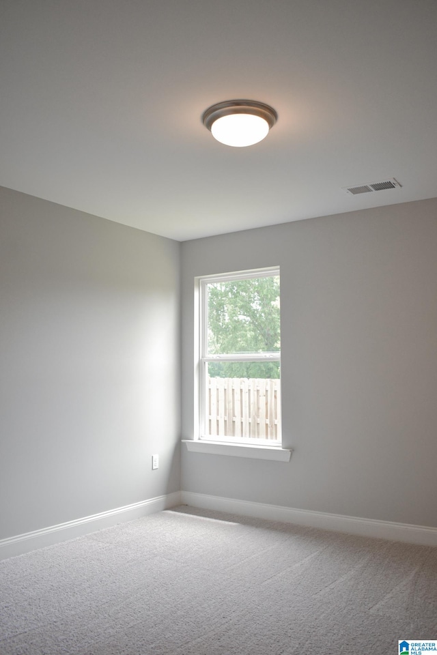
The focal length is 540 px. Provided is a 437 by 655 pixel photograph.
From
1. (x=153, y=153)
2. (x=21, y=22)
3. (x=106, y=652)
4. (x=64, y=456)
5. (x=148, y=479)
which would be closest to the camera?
(x=21, y=22)

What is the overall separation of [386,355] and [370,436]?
25.0 inches

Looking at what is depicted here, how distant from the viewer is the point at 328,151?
309cm

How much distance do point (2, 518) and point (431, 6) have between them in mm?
3628

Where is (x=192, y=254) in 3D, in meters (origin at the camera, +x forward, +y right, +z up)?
(5.19, -0.25, 0.70)

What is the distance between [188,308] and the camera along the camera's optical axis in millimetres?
5195

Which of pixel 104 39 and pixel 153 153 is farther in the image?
pixel 153 153

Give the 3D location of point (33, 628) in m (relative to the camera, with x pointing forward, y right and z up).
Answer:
(2.60, -0.90, -1.46)

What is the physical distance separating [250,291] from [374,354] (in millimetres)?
1321

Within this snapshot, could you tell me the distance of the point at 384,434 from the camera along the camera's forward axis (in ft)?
13.3

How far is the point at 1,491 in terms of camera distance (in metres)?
3.54

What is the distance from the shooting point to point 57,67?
2.22 metres

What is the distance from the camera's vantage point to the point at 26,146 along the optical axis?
2.98 meters

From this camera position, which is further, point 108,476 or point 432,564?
point 108,476

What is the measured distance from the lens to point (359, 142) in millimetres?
2984

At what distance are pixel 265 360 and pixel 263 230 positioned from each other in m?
1.15

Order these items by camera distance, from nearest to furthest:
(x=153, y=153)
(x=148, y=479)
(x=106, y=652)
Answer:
(x=106, y=652)
(x=153, y=153)
(x=148, y=479)

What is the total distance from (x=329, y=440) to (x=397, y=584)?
1.33m

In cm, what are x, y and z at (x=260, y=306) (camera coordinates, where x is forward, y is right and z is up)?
(484, 38, 19)

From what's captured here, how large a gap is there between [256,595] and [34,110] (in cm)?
278

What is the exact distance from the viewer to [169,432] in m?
5.02

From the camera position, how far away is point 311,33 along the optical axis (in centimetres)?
200
